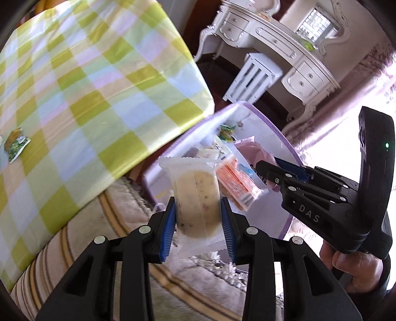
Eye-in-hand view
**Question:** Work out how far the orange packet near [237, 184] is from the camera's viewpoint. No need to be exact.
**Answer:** The camera depth at the orange packet near [237, 184] is 0.26m.

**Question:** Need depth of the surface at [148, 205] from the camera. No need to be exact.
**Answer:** The z-distance from the camera to the surface at [148, 205] is 0.17m.

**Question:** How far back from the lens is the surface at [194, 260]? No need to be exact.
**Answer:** The z-distance from the camera to the surface at [194, 260] is 0.12m.

